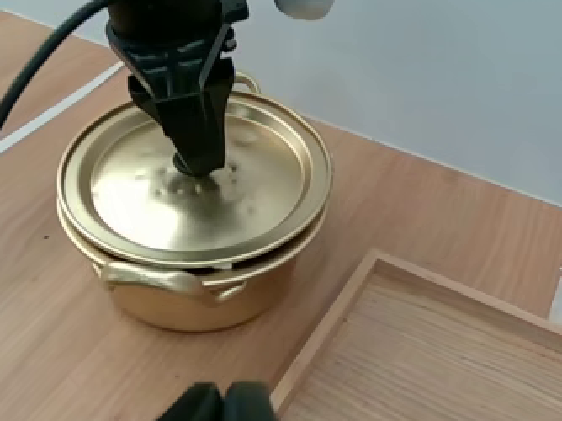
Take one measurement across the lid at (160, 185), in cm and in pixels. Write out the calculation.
Physical size ≈ 16.8 cm
Endpoints: (60, 198), (330, 165)
Size in pixels = √((330 − 60)² + (198 − 165)²) = 272 px
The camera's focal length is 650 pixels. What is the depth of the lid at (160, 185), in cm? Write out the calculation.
Distance from the camera = focal length × physical size / size in pixels = 650 × 16.8 / 272 = 40.1 cm
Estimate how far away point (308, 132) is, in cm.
44.5
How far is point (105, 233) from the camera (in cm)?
36.9
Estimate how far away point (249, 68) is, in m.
0.595
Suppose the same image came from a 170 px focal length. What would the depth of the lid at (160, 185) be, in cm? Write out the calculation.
Distance from the camera = focal length × physical size / size in pixels = 170 × 16.8 / 272 = 10.5 cm
